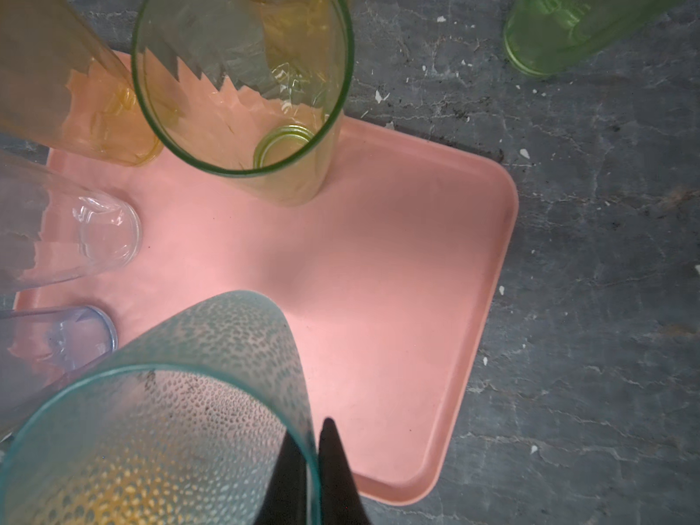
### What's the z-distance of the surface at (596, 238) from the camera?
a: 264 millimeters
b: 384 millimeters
a

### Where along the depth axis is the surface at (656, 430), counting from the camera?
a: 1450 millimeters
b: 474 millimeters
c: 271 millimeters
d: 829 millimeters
c

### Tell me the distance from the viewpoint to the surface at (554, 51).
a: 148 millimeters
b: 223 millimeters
b

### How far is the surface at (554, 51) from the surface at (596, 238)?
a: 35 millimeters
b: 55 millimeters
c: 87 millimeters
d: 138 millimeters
d

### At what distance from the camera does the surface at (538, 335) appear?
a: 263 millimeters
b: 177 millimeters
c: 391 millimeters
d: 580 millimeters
a

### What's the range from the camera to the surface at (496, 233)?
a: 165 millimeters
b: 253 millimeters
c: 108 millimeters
b

